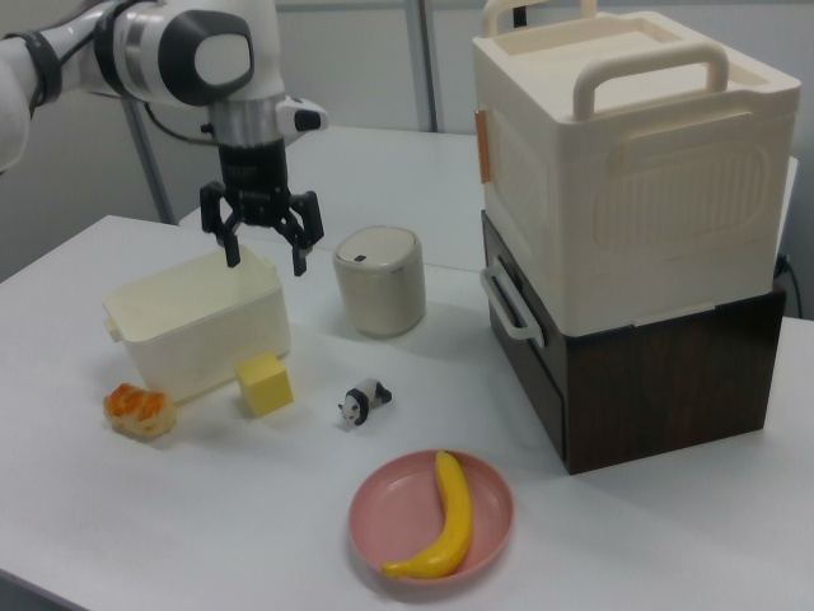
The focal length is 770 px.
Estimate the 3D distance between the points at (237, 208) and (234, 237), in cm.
6.2
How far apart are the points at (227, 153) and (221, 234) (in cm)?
11.9
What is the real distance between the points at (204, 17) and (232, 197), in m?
0.23
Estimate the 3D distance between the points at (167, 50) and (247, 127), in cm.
13.6
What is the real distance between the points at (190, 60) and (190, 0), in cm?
6.6
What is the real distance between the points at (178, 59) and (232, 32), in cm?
6.3
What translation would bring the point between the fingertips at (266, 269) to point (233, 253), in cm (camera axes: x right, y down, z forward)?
-4.2, -1.9, 0.2
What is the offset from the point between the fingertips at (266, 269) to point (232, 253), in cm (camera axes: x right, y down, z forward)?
-4.3, -1.9, -0.1
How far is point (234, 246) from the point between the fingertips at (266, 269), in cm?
4.9
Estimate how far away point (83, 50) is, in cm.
76.3
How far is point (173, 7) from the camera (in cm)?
73.7
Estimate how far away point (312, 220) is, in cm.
90.2
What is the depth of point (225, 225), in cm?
93.1
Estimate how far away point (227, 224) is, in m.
0.93
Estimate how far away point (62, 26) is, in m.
0.76
